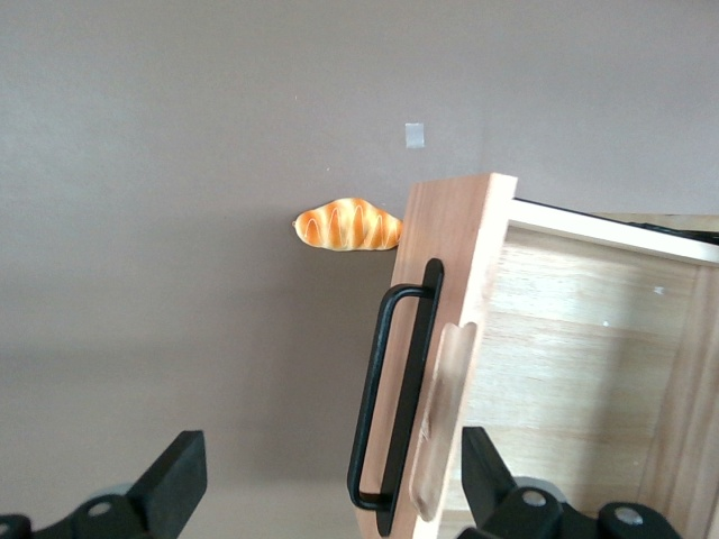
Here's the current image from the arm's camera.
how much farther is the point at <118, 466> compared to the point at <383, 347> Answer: approximately 23.7 centimeters
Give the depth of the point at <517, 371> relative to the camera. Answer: approximately 38.8 centimeters
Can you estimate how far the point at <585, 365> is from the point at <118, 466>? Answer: approximately 54.5 centimeters
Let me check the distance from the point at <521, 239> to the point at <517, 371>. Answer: approximately 11.7 centimeters
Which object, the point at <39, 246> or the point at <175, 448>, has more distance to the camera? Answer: the point at <39, 246>
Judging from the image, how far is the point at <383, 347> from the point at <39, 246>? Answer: approximately 41.8 centimeters
